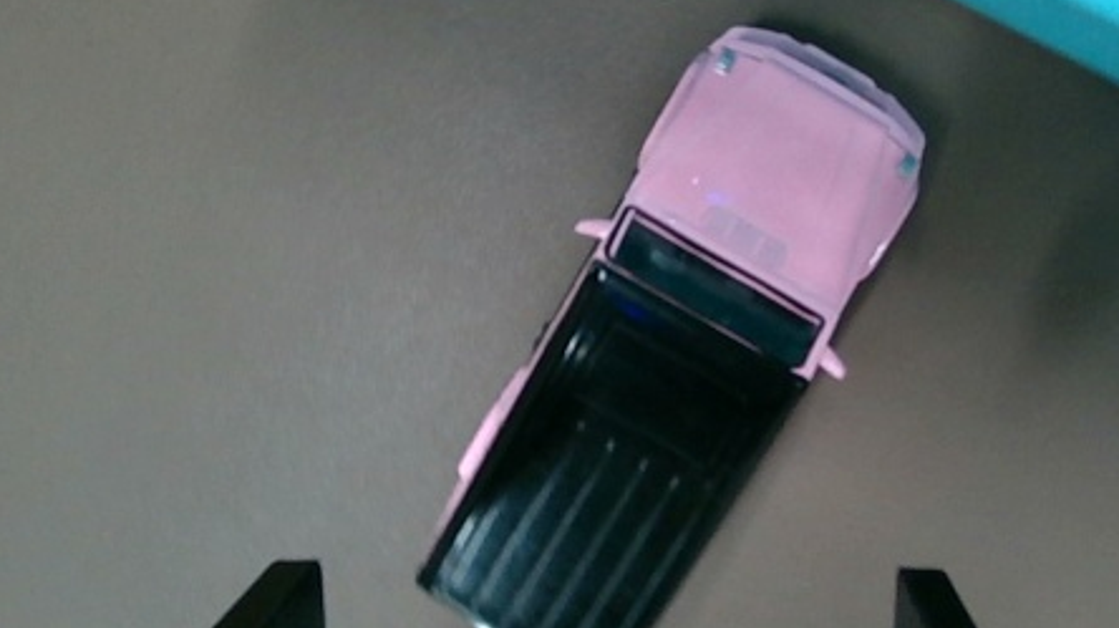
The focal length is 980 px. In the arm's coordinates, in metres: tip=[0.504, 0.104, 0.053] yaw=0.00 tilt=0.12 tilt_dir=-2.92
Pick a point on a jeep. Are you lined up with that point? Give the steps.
Jeep: at (701, 344)
Spot straight below the gripper: (635, 537)
Offset right in the image ≈ 0.013 m
Offset up in the image ≈ 0.038 m
Image right, in the arm's axes = (cos(yaw), sin(yaw)) = (cos(0.00), sin(0.00)) = (1.000, 0.000)
Image up, in the arm's axes = (-sin(yaw), cos(yaw)) = (0.000, 1.000)
Move = offset right × image right + offset up × image up = 0.013 × (1.000, 0.000) + 0.038 × (0.000, 1.000) = (0.013, 0.038) m
New position = tip + move = (0.504, 0.104) + (0.013, 0.038) = (0.517, 0.142) m
Length of the move = √(0.013² + 0.038²) = 0.040 m
Lined up (within 0.02 m)? 0.040 ≥ 0.02, so no
